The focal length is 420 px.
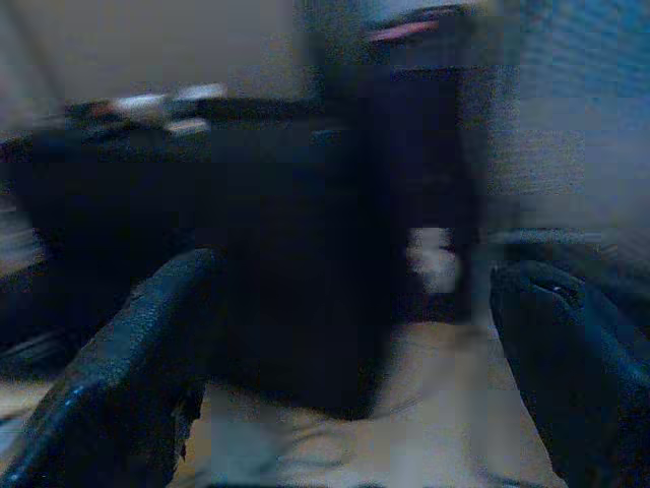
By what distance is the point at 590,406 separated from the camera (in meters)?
0.067

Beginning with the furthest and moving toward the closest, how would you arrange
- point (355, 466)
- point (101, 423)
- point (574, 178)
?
point (355, 466) → point (574, 178) → point (101, 423)

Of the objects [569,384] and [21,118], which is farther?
[21,118]

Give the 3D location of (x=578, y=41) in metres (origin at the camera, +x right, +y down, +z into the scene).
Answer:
(0.224, -0.181, 0.369)

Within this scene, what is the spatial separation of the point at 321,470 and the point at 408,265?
45.2 cm

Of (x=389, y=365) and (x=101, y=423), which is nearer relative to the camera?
(x=101, y=423)

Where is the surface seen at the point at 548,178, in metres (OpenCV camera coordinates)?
(0.235, -0.069, 0.440)

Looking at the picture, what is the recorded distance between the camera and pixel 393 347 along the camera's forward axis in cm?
99.3

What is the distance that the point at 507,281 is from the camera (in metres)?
0.093

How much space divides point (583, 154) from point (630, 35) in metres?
0.106

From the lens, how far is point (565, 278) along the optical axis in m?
0.082

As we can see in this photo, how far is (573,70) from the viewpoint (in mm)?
382

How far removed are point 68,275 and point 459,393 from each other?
2.888ft

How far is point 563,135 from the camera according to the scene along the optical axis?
412mm

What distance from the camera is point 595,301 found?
0.241 ft

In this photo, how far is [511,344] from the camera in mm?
97

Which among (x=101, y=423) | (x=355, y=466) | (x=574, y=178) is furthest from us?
(x=355, y=466)

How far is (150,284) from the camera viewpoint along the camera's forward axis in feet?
0.256

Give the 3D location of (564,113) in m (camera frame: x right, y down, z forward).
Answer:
(0.230, -0.127, 0.402)

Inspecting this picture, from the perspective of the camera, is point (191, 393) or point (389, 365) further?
point (389, 365)

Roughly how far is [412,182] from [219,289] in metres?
0.754
